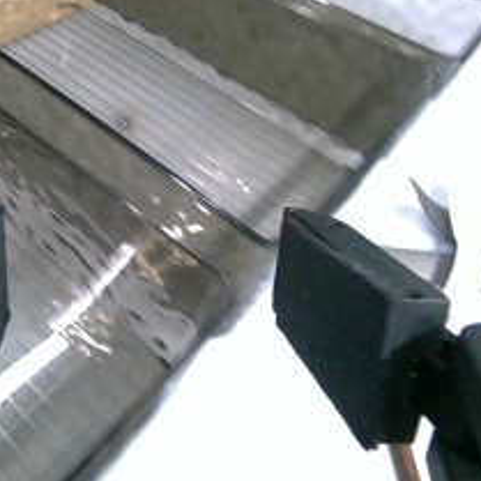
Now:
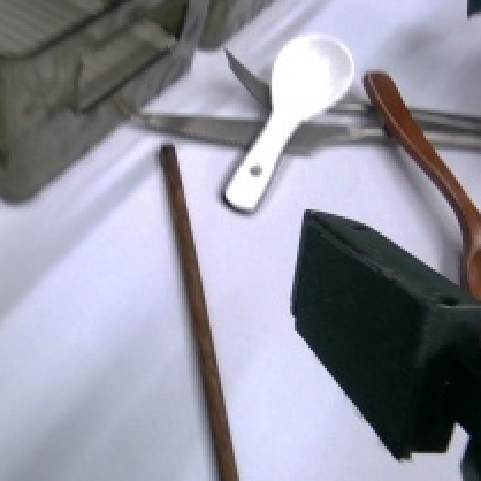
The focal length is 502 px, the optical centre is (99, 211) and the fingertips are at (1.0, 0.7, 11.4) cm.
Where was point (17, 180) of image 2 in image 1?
[224, 305]
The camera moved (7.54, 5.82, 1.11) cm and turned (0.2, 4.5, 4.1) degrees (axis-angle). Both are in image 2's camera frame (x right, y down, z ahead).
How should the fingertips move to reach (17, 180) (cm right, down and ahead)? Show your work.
Same point in image 1: (224, 305)
Lens distortion: small
Without the rotation = (224, 305) rotated by (-0.2, -4.5, -4.1) degrees = (189, 298)
Disparity in x = 189 - 17 = 172 px
Pixels from centre = 189 - 99 = 90 px
Depth = (focal length * move right - pixels from centre * move ahead) / disparity = (502 * 7.54 - 90 * 1.11) / 172 = (3785.08 - 99.9) / 172 = 3685.18 / 172 = 21.4 cm
Right of the camera = (x - centre x) * depth / focal length = (17 - 99) * 21.4 / 502 = -3.5 cm
Down from the camera = (y - centre y) * depth / focal length = (180 - 211) * 21.4 / 502 = -1.3 cm
From the fingertips = (right, down, depth) - fingertips = (-3.5, -1.3, 21.4) - (1.0, 0.7, 11.4) = (-4.5, -2.0, 10.0) cm
Would the fingertips close on that exact spot? no
